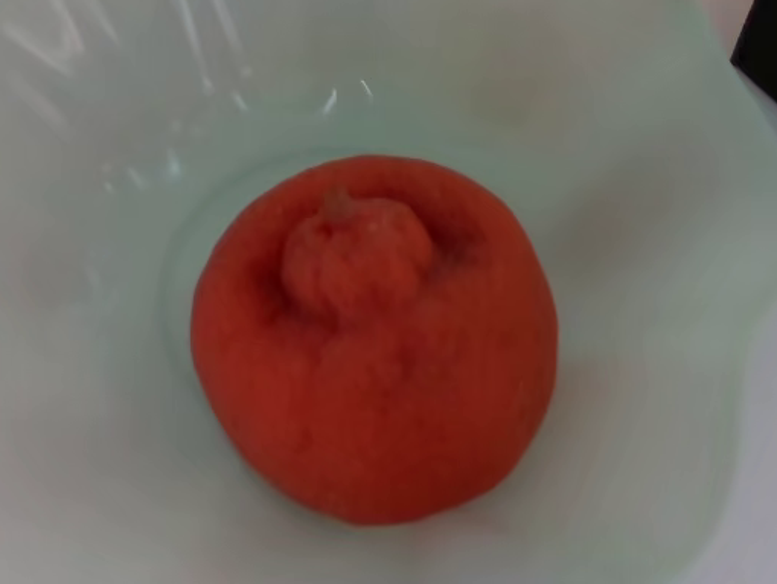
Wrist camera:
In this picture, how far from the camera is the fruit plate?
8.4 inches
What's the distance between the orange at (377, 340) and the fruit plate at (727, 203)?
3.5 inches
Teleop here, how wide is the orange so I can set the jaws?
3.1 inches
